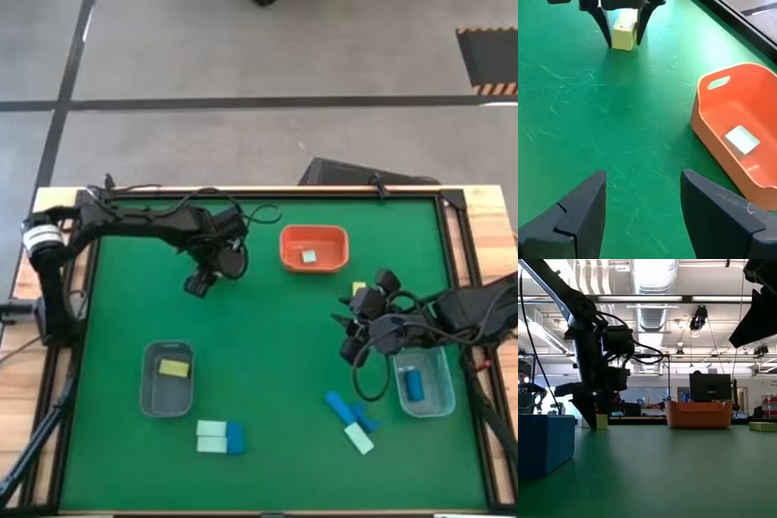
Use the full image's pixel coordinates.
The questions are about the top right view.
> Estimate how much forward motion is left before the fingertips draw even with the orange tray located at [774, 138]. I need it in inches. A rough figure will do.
About 8 in along the axis.
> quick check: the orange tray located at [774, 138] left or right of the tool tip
The answer is right.
